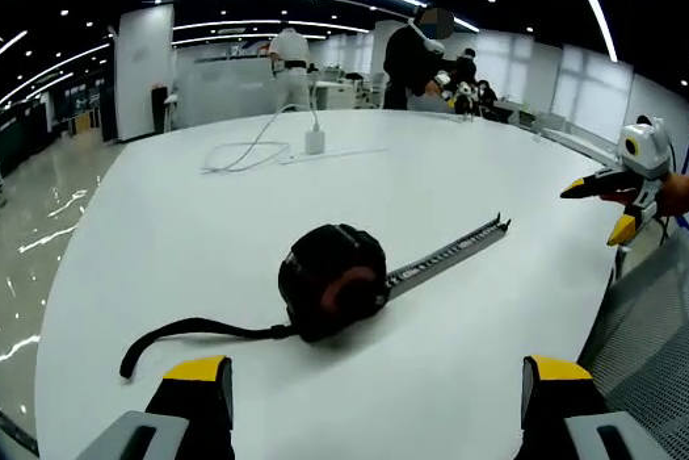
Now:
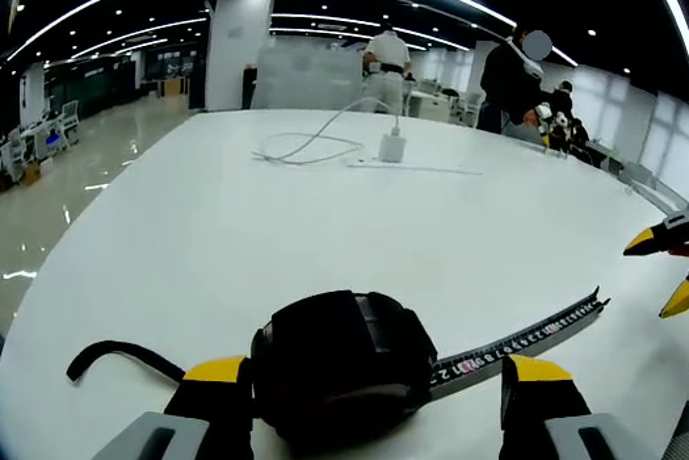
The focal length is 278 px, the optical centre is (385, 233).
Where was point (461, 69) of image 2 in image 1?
[362, 51]
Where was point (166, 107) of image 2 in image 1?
[79, 145]
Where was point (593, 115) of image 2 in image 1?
[499, 74]
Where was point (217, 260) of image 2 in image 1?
[211, 252]
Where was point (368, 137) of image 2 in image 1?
[292, 136]
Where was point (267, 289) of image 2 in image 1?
[258, 260]
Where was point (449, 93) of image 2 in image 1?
[353, 77]
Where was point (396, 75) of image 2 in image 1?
[301, 70]
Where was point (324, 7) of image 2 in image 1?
[224, 12]
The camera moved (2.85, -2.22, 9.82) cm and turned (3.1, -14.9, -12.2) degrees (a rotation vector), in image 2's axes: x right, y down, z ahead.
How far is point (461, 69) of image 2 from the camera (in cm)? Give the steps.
Match in image 1: (362, 51)
Lens distortion: too large to triangulate
Estimated depth ~ 532.2 cm
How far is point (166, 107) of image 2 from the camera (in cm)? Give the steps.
Match in image 1: (79, 145)
Lens distortion: too large to triangulate
Estimated depth ~ 324.3 cm
